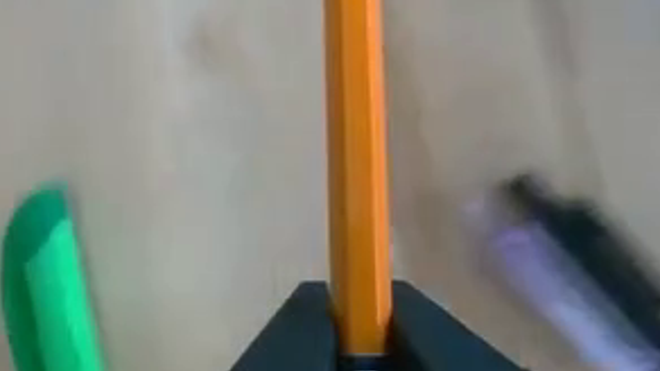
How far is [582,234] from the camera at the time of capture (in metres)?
0.15

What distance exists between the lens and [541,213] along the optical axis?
0.516 ft

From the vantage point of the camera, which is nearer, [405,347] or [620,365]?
[405,347]

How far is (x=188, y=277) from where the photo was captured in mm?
155

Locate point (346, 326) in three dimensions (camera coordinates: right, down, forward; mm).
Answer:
(2, 17, 89)

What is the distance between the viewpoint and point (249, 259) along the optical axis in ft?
0.51

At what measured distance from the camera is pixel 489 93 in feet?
0.54

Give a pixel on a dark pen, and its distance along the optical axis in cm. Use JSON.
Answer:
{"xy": [652, 317], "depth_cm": 15.4}

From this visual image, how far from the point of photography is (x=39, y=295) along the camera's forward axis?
149mm

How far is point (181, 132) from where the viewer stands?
0.525 ft

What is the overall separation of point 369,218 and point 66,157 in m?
0.09

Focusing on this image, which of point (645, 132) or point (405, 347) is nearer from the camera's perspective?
point (405, 347)

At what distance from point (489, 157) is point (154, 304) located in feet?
0.26

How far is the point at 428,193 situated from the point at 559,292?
34 millimetres

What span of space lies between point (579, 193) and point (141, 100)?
0.10m

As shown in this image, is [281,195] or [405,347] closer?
[405,347]

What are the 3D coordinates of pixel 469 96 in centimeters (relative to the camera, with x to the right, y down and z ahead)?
(3.1, -2.0, 16.4)

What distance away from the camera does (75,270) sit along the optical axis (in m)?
0.15

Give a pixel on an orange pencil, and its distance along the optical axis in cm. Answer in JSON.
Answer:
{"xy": [353, 64], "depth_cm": 9.1}
